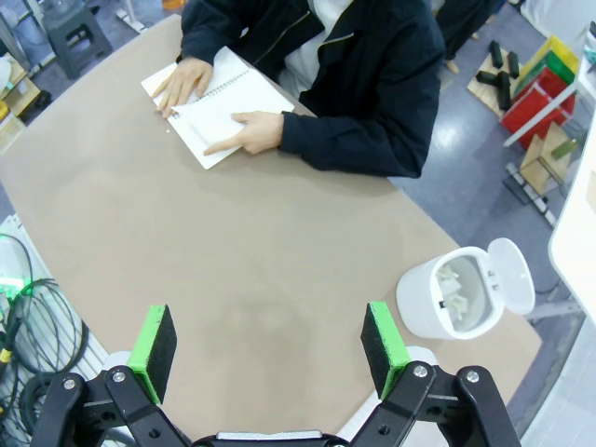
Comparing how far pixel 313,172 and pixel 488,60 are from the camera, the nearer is pixel 313,172.
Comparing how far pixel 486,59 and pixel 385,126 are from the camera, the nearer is pixel 385,126.
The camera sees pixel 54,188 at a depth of 56 centimeters.
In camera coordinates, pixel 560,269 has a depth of 65 centimeters.
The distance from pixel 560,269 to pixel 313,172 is 64 centimeters.
